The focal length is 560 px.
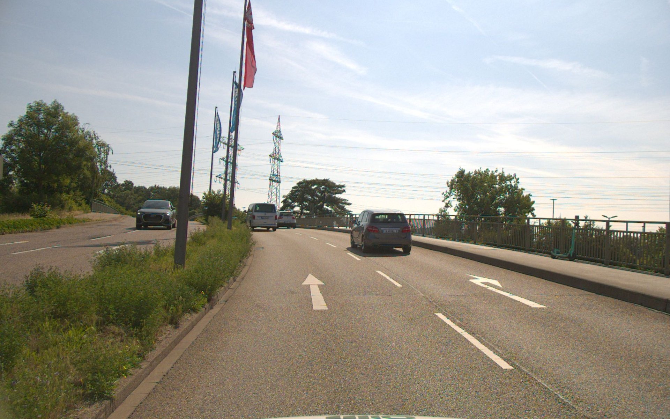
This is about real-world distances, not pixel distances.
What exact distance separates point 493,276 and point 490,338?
22.2 feet

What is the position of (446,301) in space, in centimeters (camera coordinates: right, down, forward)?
(185, 157, 977)

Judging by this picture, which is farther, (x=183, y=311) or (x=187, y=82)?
(x=187, y=82)

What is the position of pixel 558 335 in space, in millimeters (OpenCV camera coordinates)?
(2721, 1543, 7046)

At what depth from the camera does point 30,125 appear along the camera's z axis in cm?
3864

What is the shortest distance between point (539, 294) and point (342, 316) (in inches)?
177

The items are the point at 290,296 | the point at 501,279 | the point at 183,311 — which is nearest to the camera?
the point at 183,311

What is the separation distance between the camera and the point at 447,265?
625 inches

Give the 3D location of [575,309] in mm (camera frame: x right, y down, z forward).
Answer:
(3720, 1554, 8933)

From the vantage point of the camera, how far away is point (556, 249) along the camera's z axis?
57.8 ft

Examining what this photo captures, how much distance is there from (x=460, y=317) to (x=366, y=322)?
4.88 ft

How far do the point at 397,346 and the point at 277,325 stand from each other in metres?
1.88

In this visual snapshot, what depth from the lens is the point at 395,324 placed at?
25.2 ft

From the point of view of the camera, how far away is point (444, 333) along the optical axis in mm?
7172

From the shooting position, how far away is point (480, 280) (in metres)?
12.6

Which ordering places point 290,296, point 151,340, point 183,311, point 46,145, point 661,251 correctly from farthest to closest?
point 46,145, point 661,251, point 290,296, point 183,311, point 151,340

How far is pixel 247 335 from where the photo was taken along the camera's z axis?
6.94 metres

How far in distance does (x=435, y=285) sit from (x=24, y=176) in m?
37.1

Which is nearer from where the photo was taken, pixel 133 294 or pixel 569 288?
pixel 133 294

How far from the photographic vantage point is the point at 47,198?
136 feet

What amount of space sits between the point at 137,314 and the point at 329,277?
281 inches

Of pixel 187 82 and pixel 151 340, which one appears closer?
pixel 151 340

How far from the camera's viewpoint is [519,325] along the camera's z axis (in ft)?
25.1
